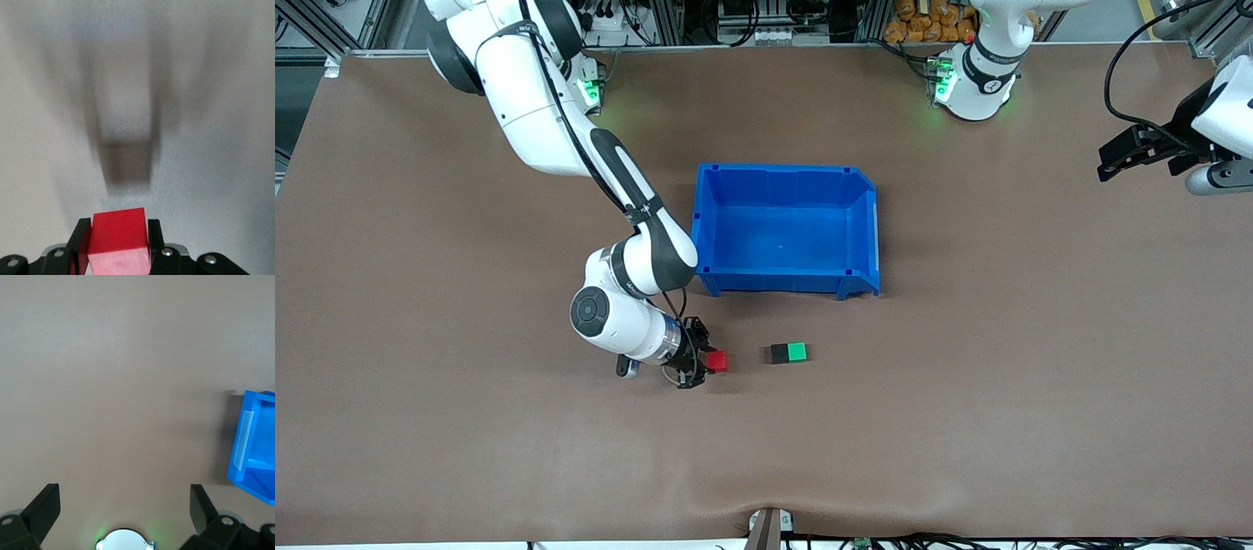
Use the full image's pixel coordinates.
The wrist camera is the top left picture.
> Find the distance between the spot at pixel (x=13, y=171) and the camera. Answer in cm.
19.5
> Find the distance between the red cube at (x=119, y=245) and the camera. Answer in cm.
13.5
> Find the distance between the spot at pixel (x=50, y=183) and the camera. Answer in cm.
20.0
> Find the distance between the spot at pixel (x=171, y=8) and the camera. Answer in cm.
14.3
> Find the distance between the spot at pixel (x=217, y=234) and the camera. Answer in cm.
22.6
